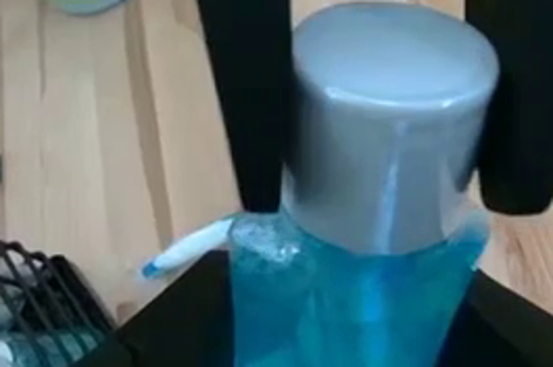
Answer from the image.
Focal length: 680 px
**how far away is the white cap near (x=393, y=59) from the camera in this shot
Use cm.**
6.7 centimeters

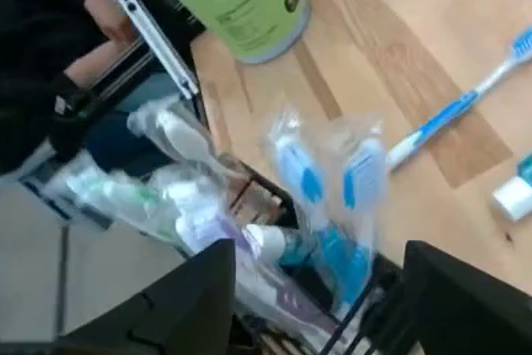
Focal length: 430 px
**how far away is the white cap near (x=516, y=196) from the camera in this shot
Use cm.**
26.2 centimeters

